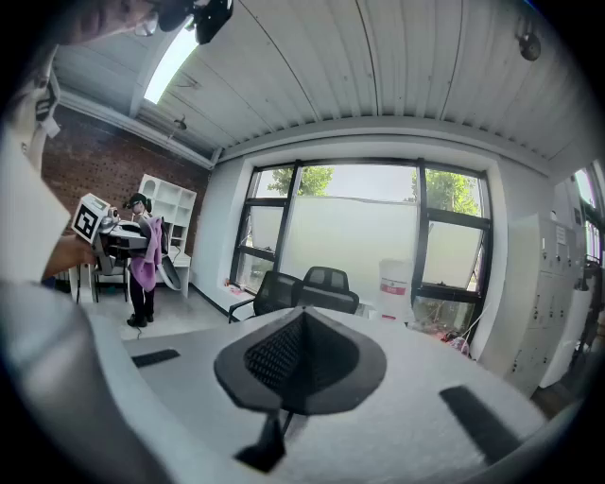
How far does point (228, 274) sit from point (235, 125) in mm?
2437

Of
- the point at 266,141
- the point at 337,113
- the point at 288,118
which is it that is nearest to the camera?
the point at 337,113

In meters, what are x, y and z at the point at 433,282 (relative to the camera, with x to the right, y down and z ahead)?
(1.483, 0.516, 1.258)

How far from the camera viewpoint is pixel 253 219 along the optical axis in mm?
2369

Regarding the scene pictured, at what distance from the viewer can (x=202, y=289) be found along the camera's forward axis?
2.228 metres

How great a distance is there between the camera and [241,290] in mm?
2105

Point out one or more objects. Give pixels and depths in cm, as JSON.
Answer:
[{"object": "chairs", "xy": [307, 287], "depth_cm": 108.3}]

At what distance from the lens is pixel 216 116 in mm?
1508

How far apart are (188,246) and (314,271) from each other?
2.801 m

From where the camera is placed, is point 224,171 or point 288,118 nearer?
point 288,118

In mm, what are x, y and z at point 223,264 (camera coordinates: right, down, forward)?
(-1342, 449, 2163)

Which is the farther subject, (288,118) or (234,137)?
(234,137)

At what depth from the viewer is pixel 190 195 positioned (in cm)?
218.1

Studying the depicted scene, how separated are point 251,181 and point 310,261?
1777 mm

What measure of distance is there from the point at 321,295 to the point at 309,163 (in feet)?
6.060

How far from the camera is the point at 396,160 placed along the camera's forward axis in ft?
4.882

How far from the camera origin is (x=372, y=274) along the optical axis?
151.5 cm

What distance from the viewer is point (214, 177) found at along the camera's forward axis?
2.570 meters
